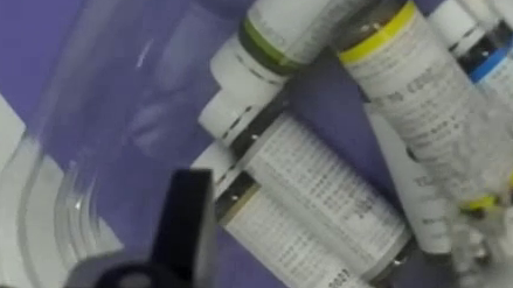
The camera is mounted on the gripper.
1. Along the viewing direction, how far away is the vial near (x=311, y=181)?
I'd say 27cm.
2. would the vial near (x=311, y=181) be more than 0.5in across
yes
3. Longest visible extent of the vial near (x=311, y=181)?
around 8cm
